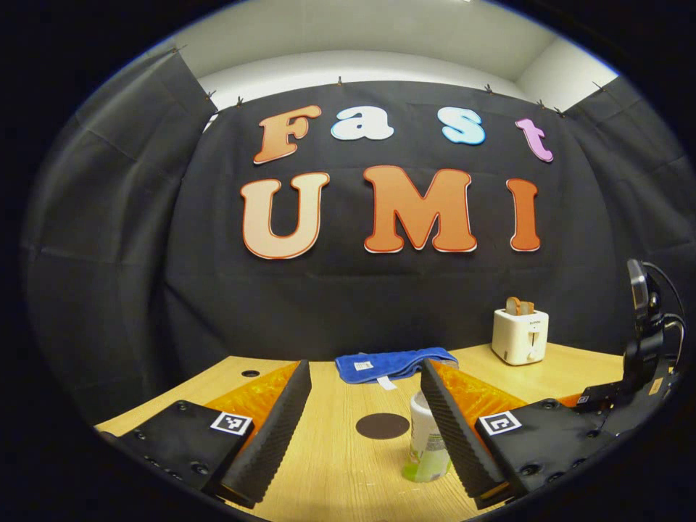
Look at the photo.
What's the distance from my viewpoint to the spot at (270, 392)?
Options: 372 mm | 98 mm | 153 mm | 238 mm
=> 98 mm
Which is nearer to us in this shot, the spot at (443, 142) or the spot at (403, 377)?
Options: the spot at (403, 377) | the spot at (443, 142)
=> the spot at (403, 377)
How far off is the spot at (382, 282) from whoever took this picture?
Options: 161 mm | 656 mm | 1323 mm | 325 mm
=> 656 mm
Would you say the spot at (329, 350) sits under 900 mm away from the camera?
Options: No | Yes
=> Yes
Straight-line distance, the spot at (270, 392) to the spot at (549, 180)?
Options: 1130 mm | 540 mm
=> 1130 mm
At what distance from the camera does the spot at (549, 180) appear?
Options: 1112 mm | 634 mm
=> 634 mm
